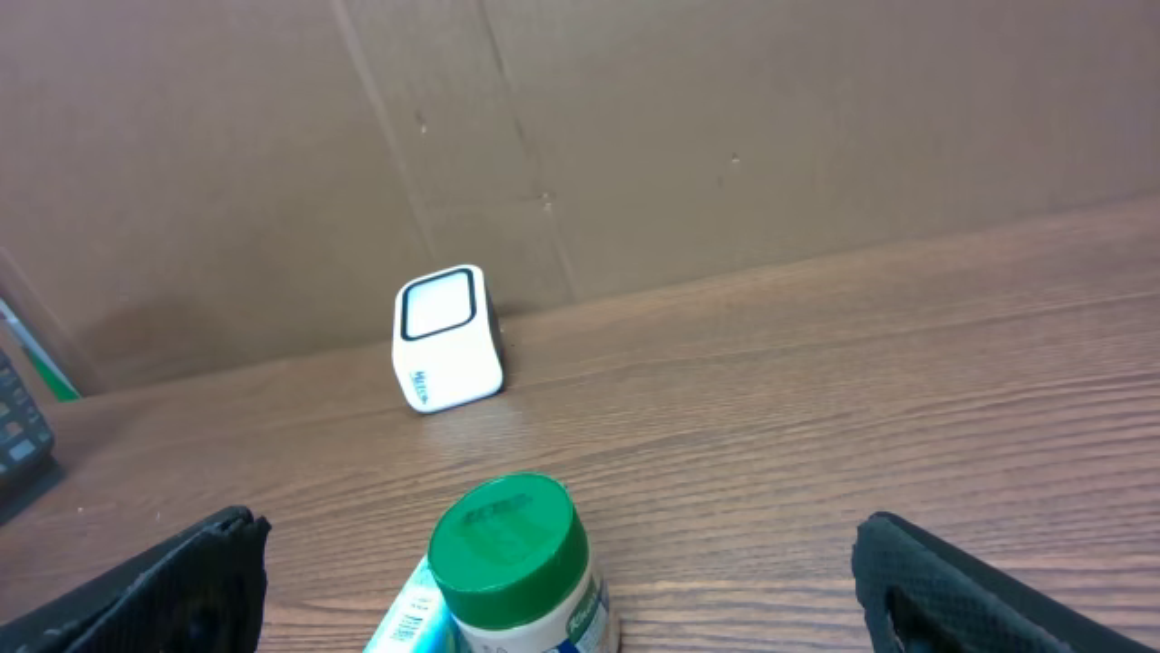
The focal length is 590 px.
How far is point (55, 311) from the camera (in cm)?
81.4
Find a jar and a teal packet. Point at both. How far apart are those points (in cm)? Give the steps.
Jar: pixel (521, 583), depth ≈ 22.5 cm
Teal packet: pixel (417, 623), depth ≈ 26.2 cm
Offset in the image plane ≈ 6.1 cm
Depth offset = 26.2 - 22.5 = 3.7 cm
Straight-line distance = sqrt(offset in the image plane^2 + depth offset^2) = sqrt(6.1^2 + 3.7^2) = 7.1 cm
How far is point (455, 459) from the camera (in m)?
0.454
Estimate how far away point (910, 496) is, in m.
0.307
